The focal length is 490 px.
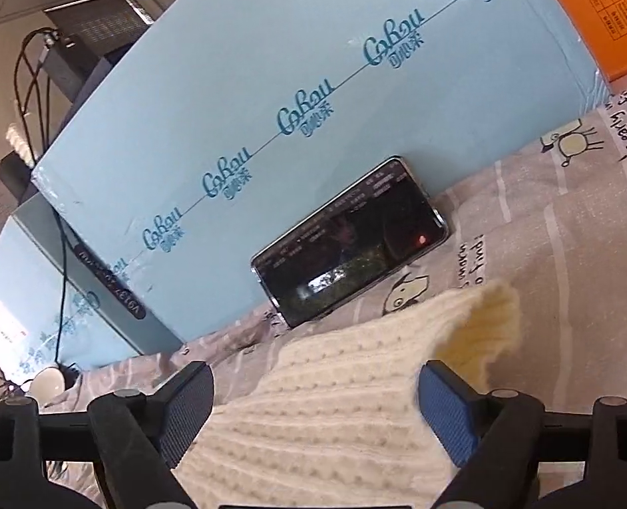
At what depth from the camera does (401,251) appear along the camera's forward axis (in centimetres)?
37.7

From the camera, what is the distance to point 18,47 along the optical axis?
2723mm

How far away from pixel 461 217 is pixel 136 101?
282 millimetres

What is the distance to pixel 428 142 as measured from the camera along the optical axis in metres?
0.37

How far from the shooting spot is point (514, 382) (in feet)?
0.64

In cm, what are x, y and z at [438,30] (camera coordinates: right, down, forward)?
(9.1, -16.3, 32.9)

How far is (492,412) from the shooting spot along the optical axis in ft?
0.31

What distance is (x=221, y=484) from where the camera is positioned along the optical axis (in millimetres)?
263

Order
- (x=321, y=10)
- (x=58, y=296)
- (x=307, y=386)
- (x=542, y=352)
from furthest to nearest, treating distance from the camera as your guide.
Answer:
1. (x=58, y=296)
2. (x=321, y=10)
3. (x=307, y=386)
4. (x=542, y=352)

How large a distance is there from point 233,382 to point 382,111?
24.5 centimetres

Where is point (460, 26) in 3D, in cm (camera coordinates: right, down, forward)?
(10.7, -16.6, 32.4)

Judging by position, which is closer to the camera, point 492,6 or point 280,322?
point 492,6

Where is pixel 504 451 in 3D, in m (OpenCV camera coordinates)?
(0.030, 0.031, 0.071)

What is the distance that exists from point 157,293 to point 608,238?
403 millimetres

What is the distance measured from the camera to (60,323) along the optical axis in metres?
0.55

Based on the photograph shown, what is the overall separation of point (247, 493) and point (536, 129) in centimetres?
32.4

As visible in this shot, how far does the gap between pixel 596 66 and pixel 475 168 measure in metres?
0.13

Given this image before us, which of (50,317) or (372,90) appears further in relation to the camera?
(50,317)

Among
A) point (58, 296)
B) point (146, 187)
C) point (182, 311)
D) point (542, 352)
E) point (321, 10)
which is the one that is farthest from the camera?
point (58, 296)

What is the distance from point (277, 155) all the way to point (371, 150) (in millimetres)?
75

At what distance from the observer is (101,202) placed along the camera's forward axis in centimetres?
43.9

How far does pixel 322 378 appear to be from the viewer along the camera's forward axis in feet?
0.93

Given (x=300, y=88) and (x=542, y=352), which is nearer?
(x=542, y=352)
